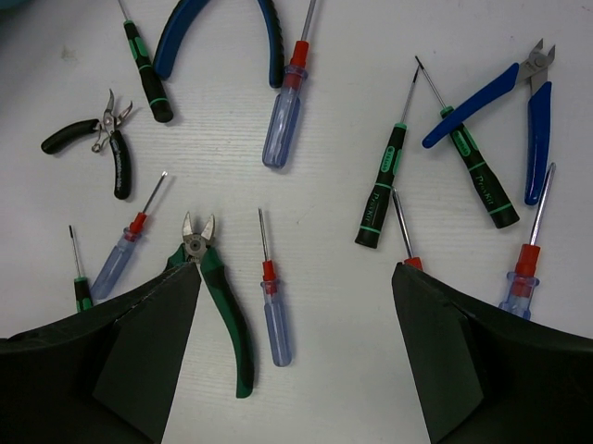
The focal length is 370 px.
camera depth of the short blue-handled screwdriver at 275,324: 28.5 centimeters
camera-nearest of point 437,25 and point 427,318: point 427,318
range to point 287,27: 30.0 centimeters
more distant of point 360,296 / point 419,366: point 360,296
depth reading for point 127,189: 31.6 centimeters
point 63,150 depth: 33.5 centimeters
